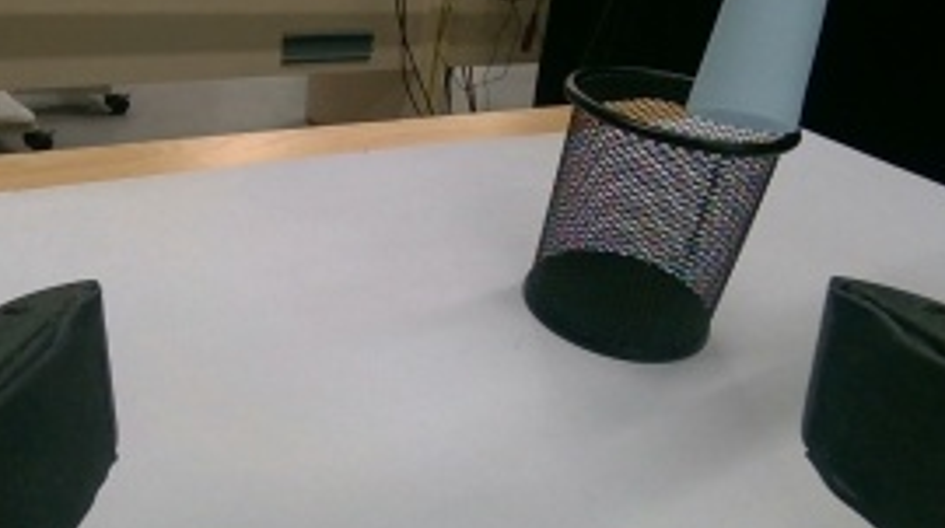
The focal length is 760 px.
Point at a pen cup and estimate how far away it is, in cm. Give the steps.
Position in the image: (666, 169)
Edges: (557, 176), (732, 257)
Size in the image = √((732 - 557)² + (257 - 176)²) = 193 px
True size ≈ 7.4 cm
Depth = focal length × true size / size in the image = 760 × 7.4 / 193 = 29.1 cm
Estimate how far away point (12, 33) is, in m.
1.289
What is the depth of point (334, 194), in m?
0.420
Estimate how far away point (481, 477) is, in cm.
24.5
